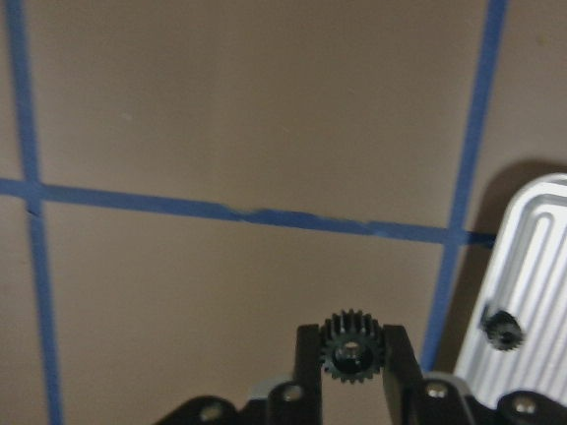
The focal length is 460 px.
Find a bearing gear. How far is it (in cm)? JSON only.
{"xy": [352, 351], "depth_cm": 13.8}
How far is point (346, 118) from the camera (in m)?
0.26
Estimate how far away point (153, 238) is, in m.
0.28
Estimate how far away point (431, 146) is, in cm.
26.4
